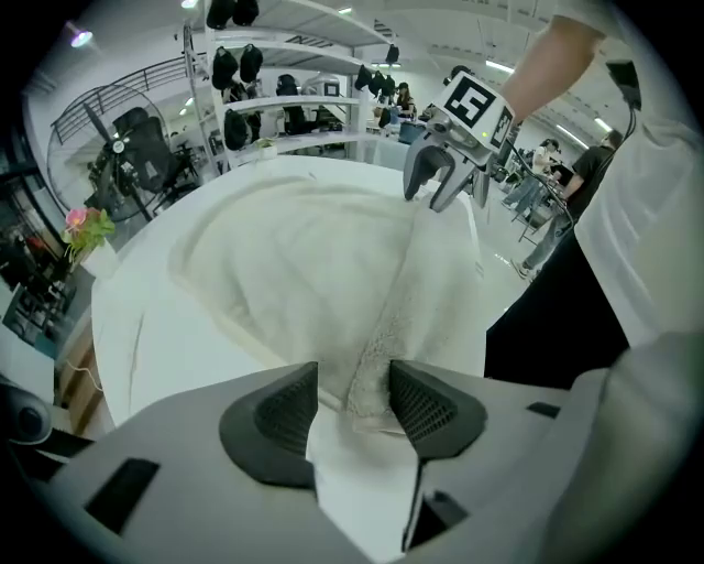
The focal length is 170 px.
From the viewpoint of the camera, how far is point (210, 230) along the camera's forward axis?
0.218m

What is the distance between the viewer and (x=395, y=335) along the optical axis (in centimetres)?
13.0

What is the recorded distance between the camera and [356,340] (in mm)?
130

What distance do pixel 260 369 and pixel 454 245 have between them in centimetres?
24.8

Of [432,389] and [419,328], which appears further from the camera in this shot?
[419,328]

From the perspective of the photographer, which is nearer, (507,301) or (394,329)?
(394,329)

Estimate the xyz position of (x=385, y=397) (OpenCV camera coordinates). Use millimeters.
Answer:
(24, 86, 108)

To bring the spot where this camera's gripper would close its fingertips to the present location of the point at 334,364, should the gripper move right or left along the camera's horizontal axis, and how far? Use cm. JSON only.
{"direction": "left", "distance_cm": 2.2}

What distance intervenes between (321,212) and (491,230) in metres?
2.432

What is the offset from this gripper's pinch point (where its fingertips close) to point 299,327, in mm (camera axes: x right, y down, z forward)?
(-53, -14, 25)

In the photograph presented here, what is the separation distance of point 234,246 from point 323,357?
19.0 cm

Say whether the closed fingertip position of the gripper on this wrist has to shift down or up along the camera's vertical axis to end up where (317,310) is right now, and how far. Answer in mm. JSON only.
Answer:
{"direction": "up", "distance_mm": 28}

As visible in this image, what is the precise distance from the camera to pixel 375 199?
279 millimetres

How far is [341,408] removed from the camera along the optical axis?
0.100 metres

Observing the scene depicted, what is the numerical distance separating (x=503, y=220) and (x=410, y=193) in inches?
114.08

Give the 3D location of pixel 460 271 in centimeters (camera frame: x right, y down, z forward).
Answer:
(12.2, -1.1, 17.0)

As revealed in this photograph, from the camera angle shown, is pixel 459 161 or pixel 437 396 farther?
pixel 459 161

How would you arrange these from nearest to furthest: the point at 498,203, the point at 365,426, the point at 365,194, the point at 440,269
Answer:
the point at 365,426
the point at 440,269
the point at 365,194
the point at 498,203

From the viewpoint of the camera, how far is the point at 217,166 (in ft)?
3.663

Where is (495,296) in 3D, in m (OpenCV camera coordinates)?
(1.215, 0.130, 1.157)

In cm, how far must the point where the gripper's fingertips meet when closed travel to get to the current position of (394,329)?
3.7

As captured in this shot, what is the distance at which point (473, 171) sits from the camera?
177mm

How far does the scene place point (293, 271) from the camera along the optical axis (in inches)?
6.78

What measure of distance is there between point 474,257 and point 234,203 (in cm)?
42.5

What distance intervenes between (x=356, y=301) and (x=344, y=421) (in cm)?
9.8

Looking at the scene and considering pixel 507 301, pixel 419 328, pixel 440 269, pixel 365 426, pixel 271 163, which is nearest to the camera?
pixel 365 426

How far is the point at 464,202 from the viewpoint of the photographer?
318mm
